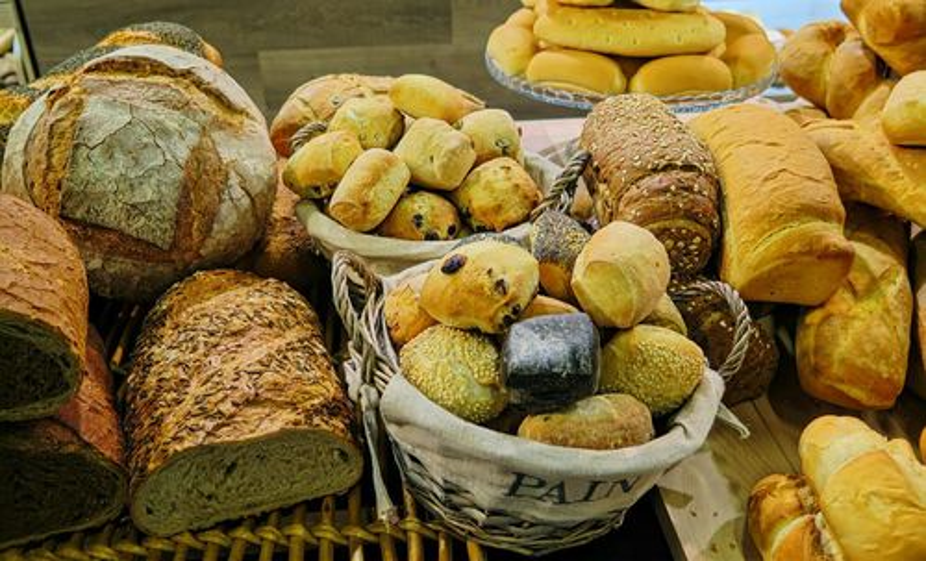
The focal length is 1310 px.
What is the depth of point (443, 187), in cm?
129.7
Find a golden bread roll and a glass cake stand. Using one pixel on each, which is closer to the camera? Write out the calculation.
Golden bread roll: pixel (862, 321), depth: about 117.2 cm
Glass cake stand: pixel (593, 99), depth: about 151.4 cm
Compare the depths: 117.2 < 151.4
Closer to the camera: golden bread roll
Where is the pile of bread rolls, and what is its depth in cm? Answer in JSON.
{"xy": [549, 336], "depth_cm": 98.7}
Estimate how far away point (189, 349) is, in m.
1.169
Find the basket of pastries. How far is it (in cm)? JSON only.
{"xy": [404, 167], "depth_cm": 128.2}
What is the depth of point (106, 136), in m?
1.240
